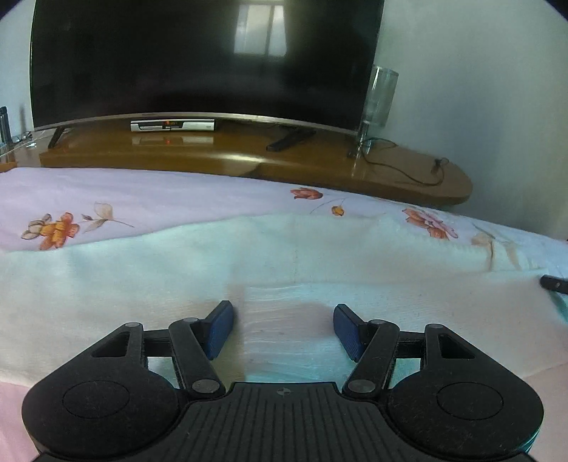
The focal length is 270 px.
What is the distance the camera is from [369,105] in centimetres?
71.0

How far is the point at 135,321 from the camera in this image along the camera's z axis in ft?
0.43

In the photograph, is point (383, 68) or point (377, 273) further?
point (383, 68)

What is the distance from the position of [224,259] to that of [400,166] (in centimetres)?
66.9

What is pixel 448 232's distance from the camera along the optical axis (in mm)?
263

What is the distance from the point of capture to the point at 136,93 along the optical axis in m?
0.58

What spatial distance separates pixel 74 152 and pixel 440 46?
1247 millimetres

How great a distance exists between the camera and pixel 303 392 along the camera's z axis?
0.06 m

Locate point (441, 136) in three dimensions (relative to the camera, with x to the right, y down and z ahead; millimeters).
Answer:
(606, -414, 831)

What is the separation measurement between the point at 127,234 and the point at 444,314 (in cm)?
25.1

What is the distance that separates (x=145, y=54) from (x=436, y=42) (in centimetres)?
93.9

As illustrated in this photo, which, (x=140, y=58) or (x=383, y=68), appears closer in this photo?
(x=140, y=58)

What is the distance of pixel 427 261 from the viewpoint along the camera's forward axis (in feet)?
0.70

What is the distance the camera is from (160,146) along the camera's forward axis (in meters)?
0.61

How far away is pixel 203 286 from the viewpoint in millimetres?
162

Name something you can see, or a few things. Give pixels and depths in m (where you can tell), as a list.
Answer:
- large dark TV (206, 60): 0.542 m
- pink floral bedsheet (142, 199): 0.230 m
- tall glass (376, 107)
- curved wooden TV stand (249, 160): 0.562 m
- pale mint-white small garment (291, 270): 0.184 m
- remote (291, 139): 0.655 m

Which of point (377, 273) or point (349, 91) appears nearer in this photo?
point (377, 273)

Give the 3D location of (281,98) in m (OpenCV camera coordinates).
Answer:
(-0.002, -0.369, 0.607)
